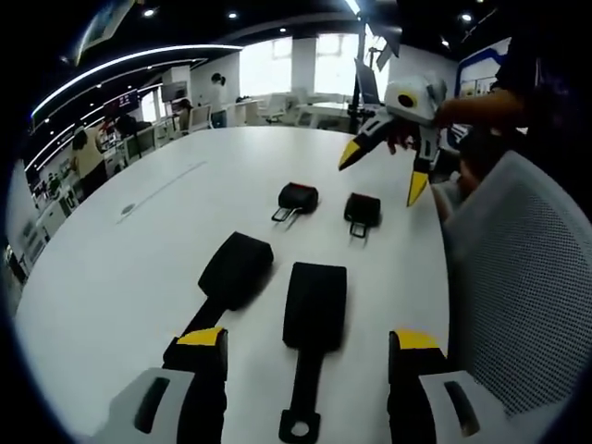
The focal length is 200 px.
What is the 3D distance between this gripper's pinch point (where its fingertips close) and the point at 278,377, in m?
0.063

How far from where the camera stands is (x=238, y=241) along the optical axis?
0.197 meters

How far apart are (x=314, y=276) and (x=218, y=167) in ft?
1.272

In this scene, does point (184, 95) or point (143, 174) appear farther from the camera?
point (184, 95)

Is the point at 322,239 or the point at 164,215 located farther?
the point at 164,215

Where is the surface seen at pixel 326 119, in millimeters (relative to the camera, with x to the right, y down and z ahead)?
(245, -1327, 1936)

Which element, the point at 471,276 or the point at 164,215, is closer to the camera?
the point at 471,276

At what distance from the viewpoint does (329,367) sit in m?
0.136

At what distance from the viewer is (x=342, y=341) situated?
0.153 m

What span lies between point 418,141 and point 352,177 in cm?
16.4

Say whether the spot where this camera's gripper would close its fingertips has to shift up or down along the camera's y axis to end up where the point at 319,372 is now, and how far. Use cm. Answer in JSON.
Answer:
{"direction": "down", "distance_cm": 5.2}

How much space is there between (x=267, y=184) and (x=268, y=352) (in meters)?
0.283

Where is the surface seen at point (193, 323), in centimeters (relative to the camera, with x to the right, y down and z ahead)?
(-10.4, 8.1, 14.9)

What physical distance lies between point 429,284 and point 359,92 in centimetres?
81.7

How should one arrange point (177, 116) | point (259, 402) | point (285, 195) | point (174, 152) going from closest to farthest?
point (259, 402)
point (285, 195)
point (174, 152)
point (177, 116)

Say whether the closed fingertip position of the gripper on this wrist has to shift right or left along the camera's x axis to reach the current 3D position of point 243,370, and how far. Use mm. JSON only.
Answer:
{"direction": "left", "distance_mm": 56}

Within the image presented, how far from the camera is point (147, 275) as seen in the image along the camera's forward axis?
0.194 m

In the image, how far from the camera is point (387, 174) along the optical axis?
15.44 inches

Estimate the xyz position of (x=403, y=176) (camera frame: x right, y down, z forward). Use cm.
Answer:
(22.4, -13.8, 39.2)

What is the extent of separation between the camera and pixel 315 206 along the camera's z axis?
0.972 ft

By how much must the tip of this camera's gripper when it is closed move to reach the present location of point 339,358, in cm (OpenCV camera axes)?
(2.6, 4.5, 2.7)

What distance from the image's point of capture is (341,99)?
275.1 centimetres

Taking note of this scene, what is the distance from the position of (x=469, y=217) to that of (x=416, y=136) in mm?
146

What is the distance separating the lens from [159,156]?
0.580 meters

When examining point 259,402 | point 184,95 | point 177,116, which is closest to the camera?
point 259,402

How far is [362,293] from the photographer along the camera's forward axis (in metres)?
0.189

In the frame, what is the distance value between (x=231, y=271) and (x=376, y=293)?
0.480ft
